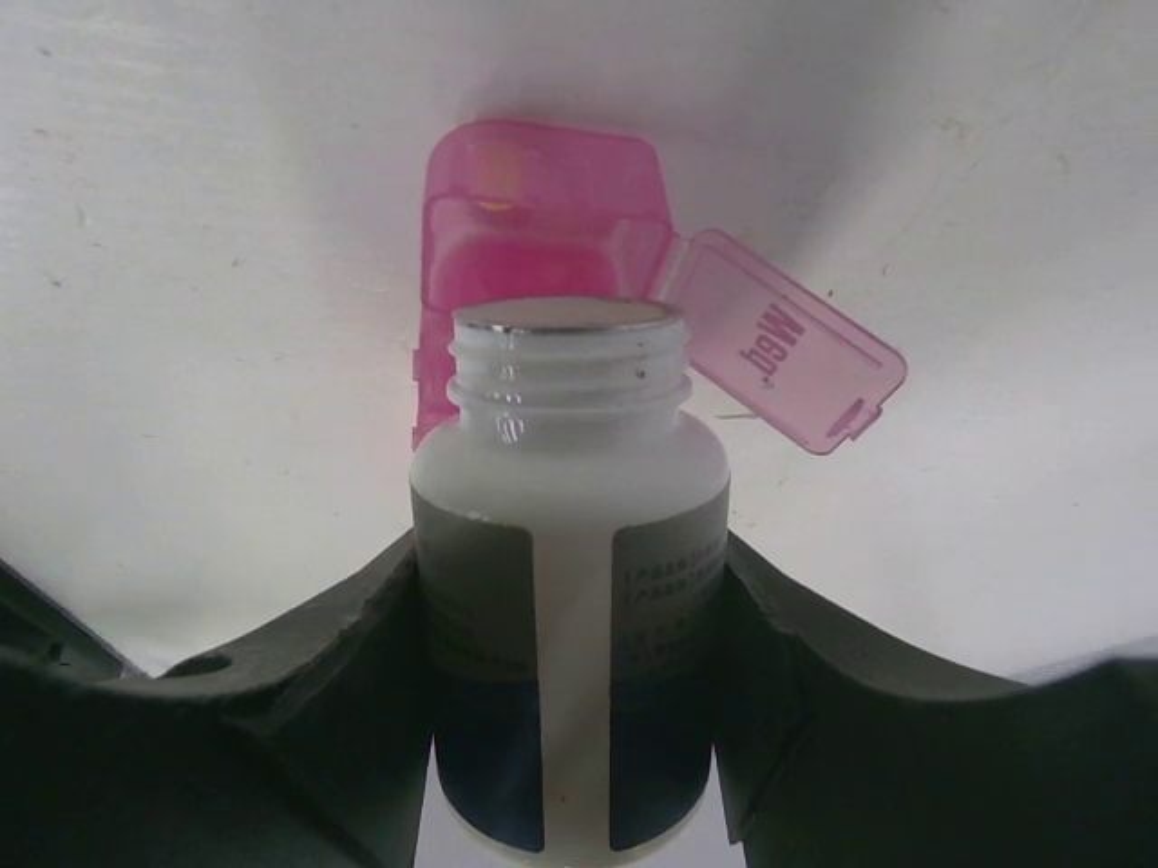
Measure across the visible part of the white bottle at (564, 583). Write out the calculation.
Physical size ≈ 4.4 cm
Endpoints: (422, 583), (719, 583)
Size in the image = 719 - 422 = 297 px
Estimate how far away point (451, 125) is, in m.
0.113
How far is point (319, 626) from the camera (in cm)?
8.5
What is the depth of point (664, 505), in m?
0.094
